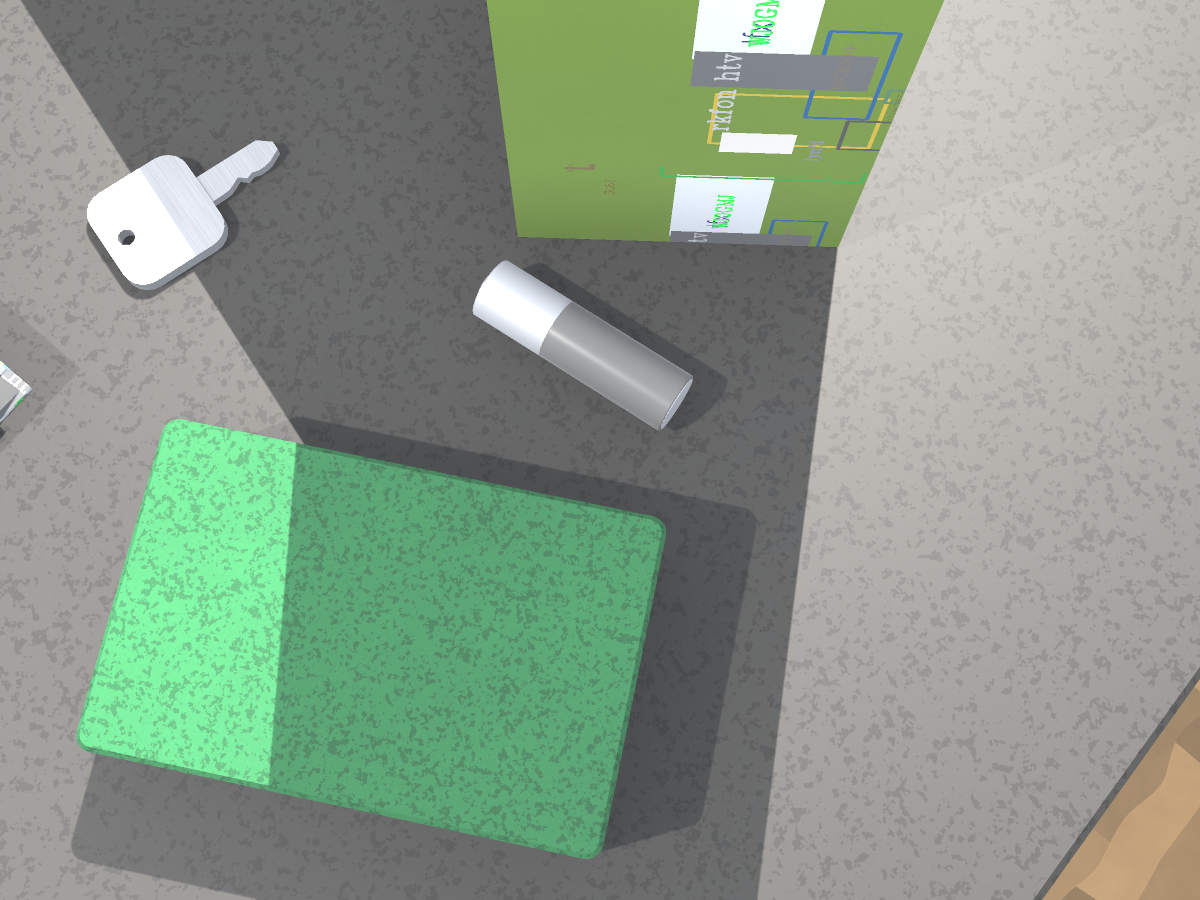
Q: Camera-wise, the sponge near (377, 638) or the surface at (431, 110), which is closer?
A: The sponge near (377, 638).
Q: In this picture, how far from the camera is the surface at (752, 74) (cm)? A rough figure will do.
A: 27 cm.
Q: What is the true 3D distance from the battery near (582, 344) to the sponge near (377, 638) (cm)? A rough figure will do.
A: 8 cm.
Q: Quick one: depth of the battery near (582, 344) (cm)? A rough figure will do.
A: 33 cm.
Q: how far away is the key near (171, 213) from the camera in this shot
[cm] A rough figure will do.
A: 35 cm.
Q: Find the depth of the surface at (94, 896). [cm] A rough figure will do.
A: 32 cm.
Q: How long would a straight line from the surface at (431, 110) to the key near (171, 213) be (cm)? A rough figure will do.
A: 6 cm.
